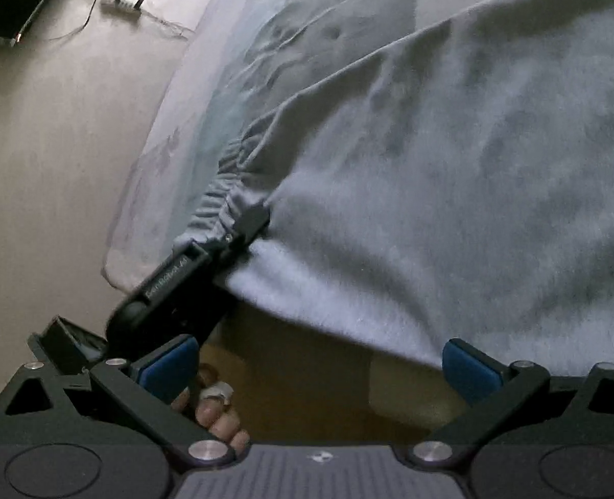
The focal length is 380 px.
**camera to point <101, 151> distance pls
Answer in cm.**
Estimated at 137.4 cm.

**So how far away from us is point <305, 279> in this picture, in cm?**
Around 23.6 cm.

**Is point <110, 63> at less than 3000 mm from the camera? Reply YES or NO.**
YES

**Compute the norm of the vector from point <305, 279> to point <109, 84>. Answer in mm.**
Looks like 1611 mm.

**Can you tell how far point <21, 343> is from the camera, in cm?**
The camera is 113.4 cm from point <21, 343>.

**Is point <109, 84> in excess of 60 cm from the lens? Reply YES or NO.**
YES

